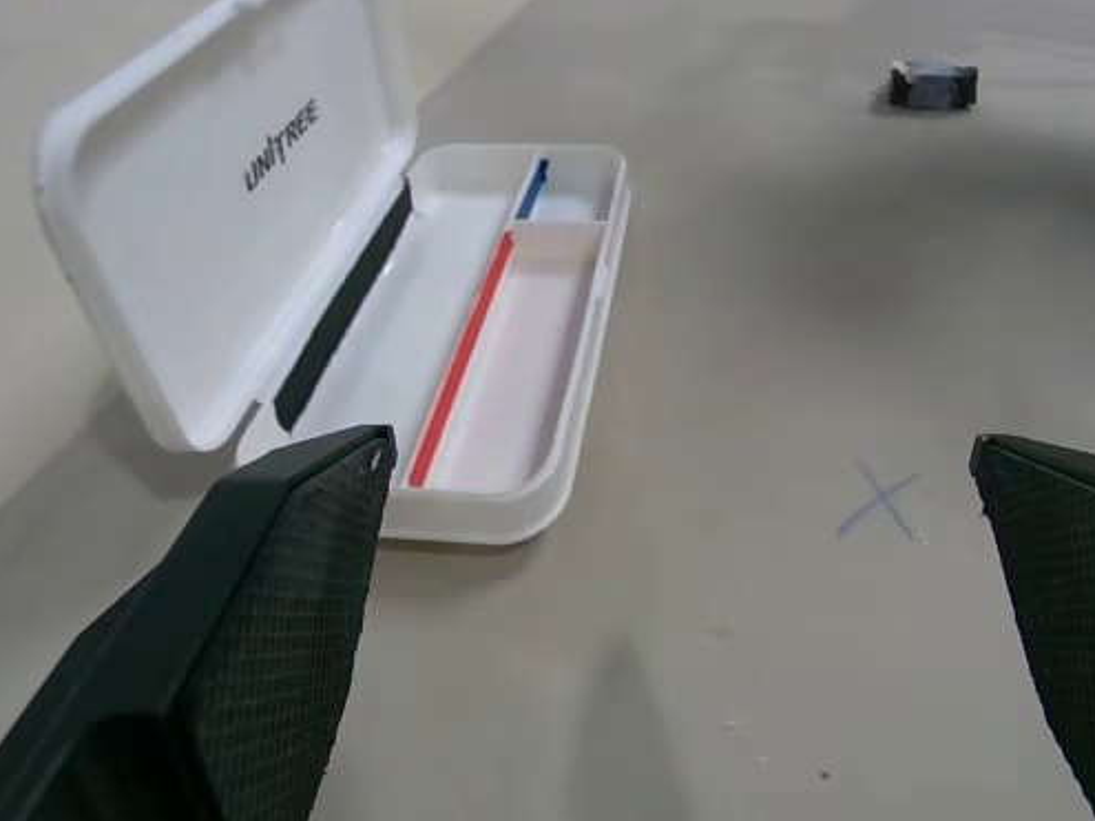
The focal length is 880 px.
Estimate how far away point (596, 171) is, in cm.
35.4
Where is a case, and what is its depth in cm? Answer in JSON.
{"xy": [257, 253], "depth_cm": 23.4}
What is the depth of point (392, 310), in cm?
29.8
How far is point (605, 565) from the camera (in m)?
0.216
